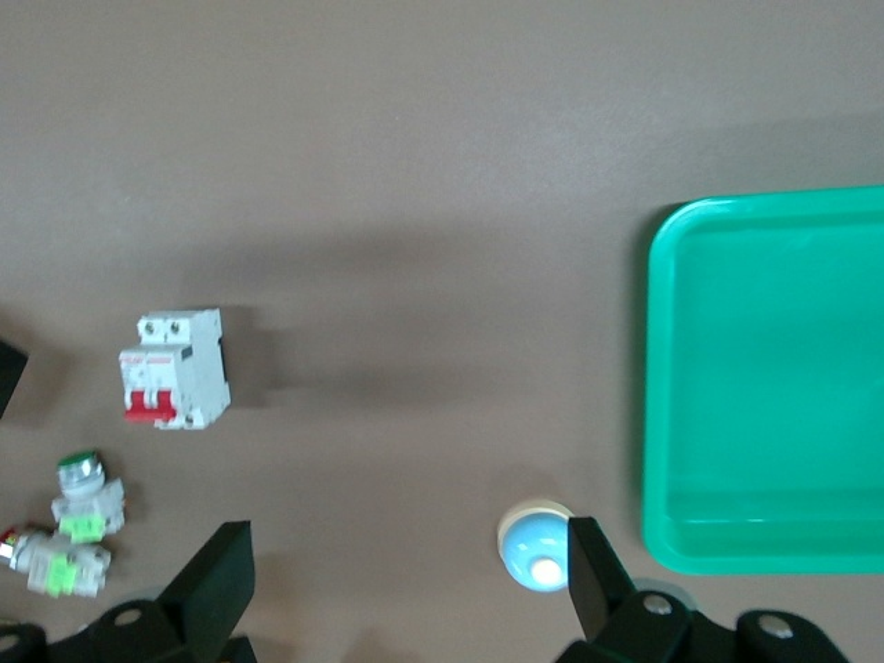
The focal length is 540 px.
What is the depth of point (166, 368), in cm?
33.1
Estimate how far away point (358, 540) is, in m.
0.42
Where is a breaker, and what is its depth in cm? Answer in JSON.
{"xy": [176, 387], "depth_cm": 33.3}
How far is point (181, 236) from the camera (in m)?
0.38
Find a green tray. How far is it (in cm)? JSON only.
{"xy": [765, 404], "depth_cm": 37.5}
